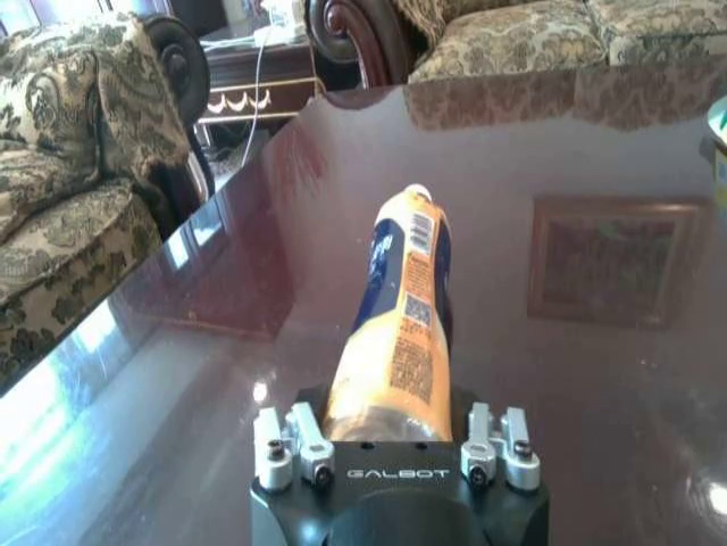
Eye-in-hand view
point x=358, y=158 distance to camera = 55.7 centimetres
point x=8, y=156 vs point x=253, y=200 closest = point x=253, y=200
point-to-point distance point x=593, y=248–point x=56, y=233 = 89.3 centimetres
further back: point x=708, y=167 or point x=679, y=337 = point x=708, y=167
